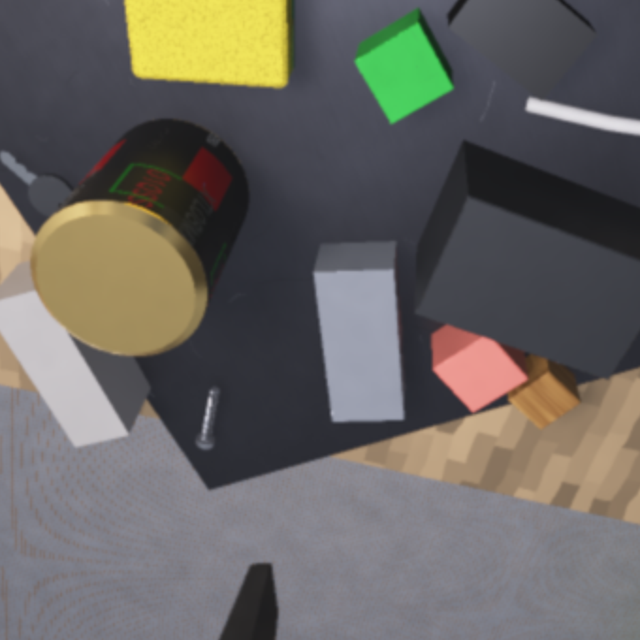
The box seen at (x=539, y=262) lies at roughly 378 mm from the camera.
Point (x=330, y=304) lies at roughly 447 mm from the camera.
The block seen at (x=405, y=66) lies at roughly 380 mm from the camera.
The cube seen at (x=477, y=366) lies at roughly 452 mm from the camera.
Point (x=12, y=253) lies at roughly 492 mm from the camera.
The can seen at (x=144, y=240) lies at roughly 352 mm from the camera.
